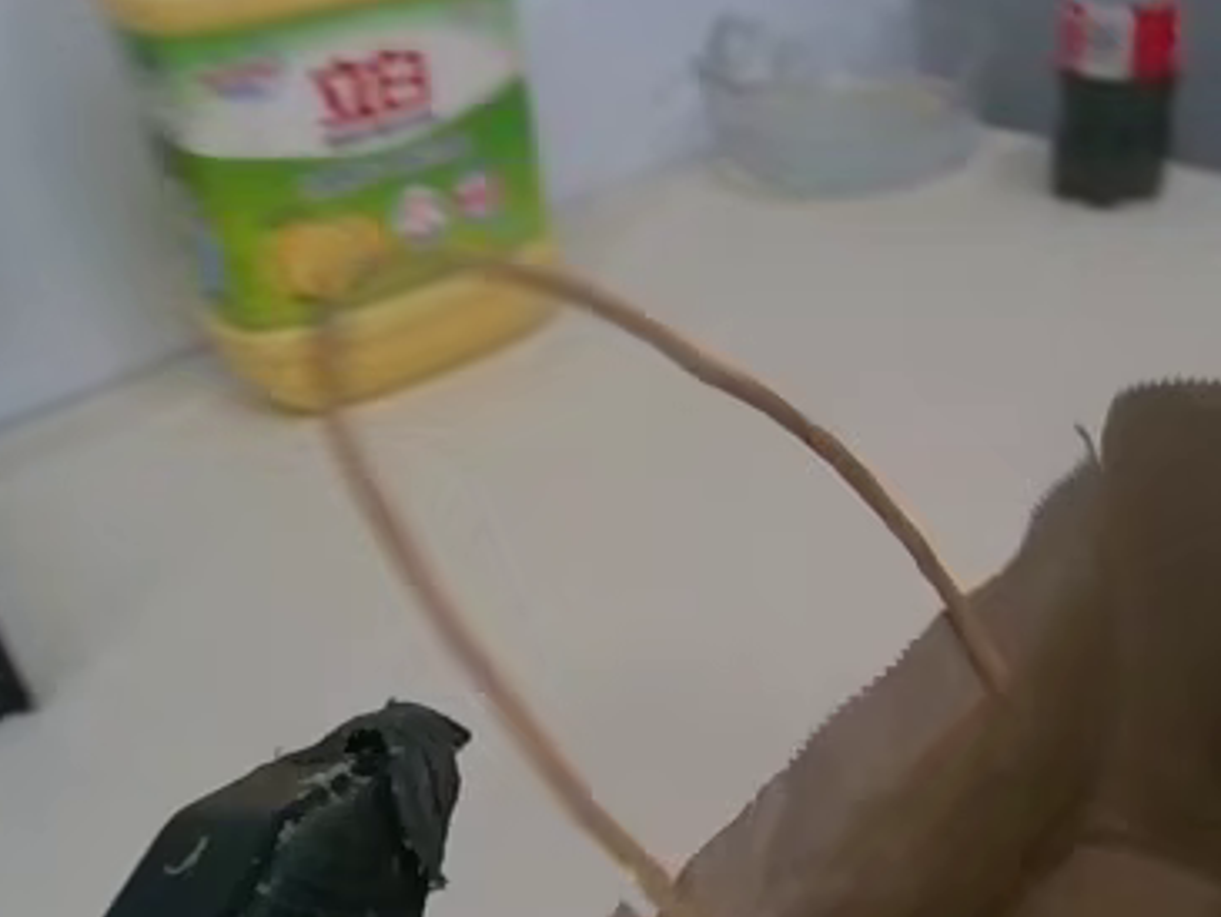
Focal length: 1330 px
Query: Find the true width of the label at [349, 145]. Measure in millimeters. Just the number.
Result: 137
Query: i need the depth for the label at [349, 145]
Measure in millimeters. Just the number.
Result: 474
